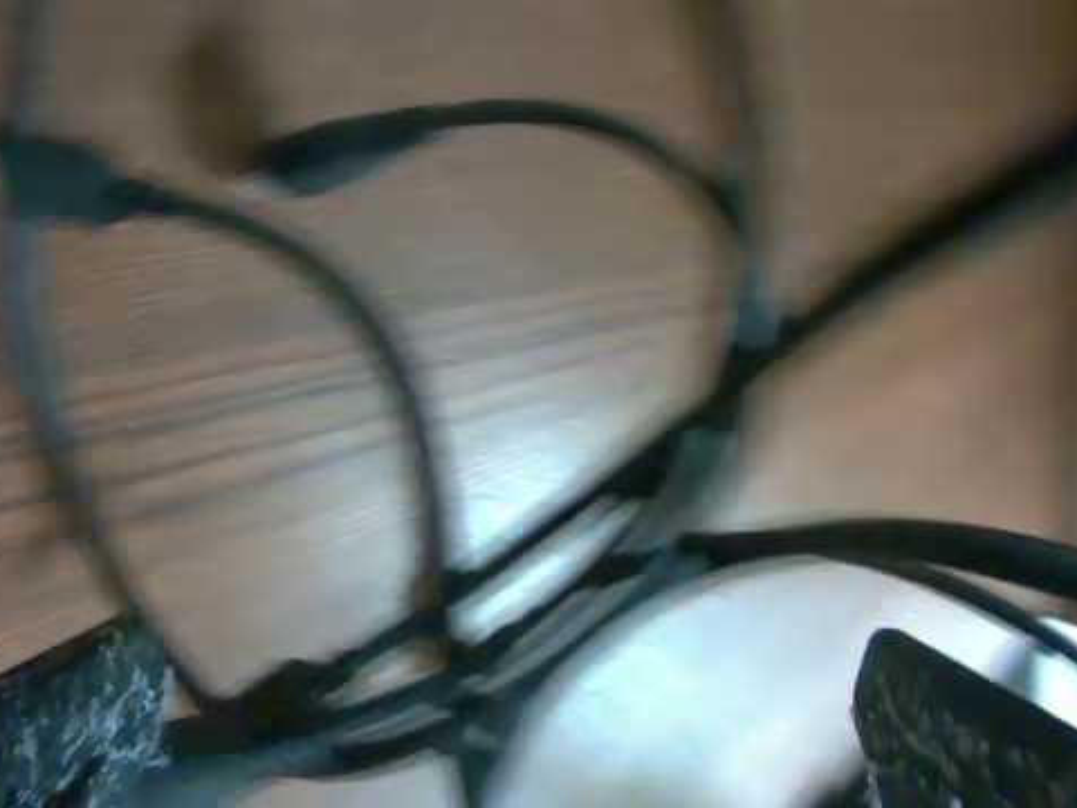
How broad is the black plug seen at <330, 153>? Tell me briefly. I'd estimate 17 mm.
